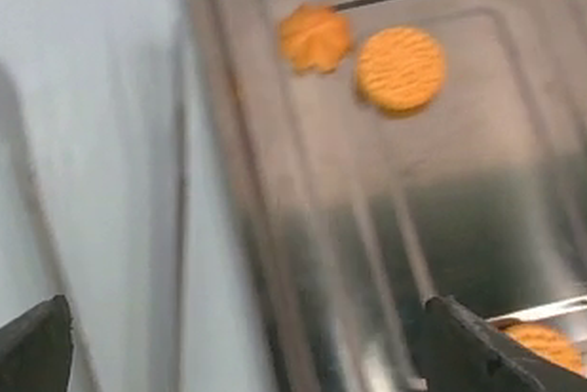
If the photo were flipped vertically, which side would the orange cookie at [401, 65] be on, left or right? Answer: Right
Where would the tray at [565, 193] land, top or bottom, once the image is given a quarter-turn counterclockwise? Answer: Top
